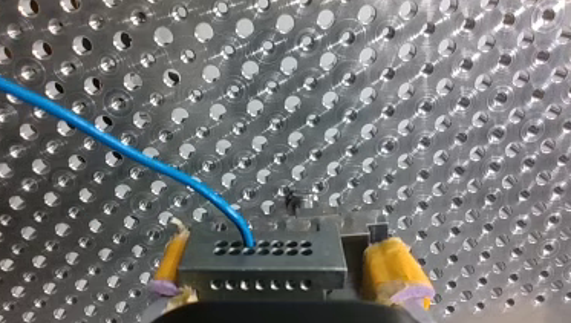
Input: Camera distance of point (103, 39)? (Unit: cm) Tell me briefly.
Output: Along the camera's viewing axis, point (103, 39) is 22.8 centimeters out.
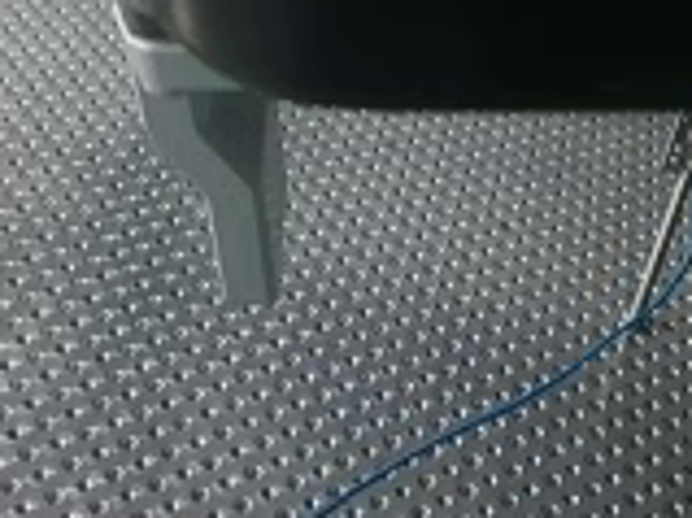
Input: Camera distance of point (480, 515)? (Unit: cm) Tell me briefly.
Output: Along the camera's viewing axis, point (480, 515) is 61.7 centimeters out.
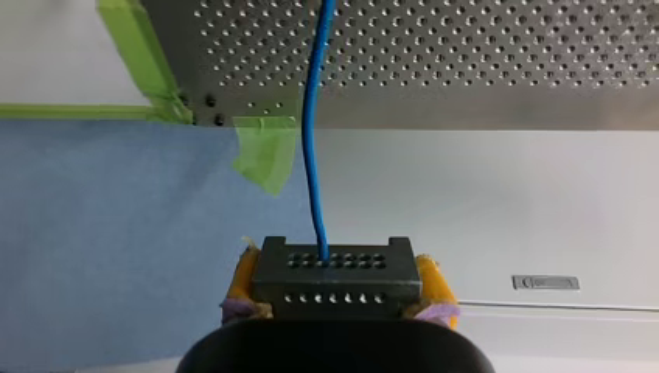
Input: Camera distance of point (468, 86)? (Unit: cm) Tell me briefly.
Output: Along the camera's viewing axis, point (468, 86) is 45.2 centimeters out.
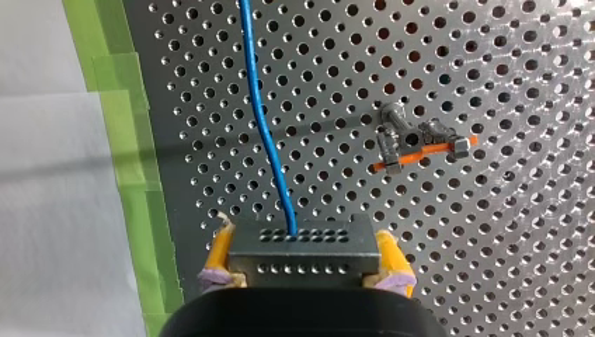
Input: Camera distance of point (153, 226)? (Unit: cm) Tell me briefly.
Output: Along the camera's viewing axis, point (153, 226) is 37.8 centimeters out.
